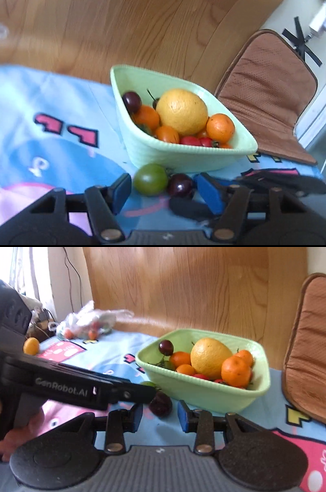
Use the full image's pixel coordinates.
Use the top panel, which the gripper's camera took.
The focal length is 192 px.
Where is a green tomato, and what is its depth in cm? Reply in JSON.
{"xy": [150, 178], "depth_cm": 15.8}
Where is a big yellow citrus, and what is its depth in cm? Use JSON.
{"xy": [182, 111], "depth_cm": 21.9}
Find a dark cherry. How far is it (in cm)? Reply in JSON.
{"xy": [132, 102], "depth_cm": 19.3}
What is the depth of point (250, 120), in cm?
42.8
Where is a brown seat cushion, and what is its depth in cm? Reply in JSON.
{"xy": [265, 100], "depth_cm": 45.8}
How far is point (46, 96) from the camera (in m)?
0.210
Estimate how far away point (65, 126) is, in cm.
19.0
